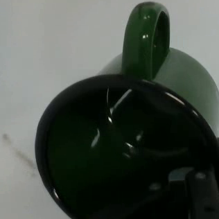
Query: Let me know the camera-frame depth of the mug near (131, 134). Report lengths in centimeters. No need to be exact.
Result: 23 centimeters
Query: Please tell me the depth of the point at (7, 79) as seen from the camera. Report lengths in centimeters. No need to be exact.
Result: 35 centimeters
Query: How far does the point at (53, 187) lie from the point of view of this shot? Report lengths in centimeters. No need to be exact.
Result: 21 centimeters
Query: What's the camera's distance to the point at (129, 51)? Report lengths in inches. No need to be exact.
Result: 7 inches
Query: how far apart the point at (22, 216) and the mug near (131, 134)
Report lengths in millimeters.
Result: 142 millimeters
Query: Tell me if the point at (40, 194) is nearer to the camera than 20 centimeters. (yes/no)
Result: no
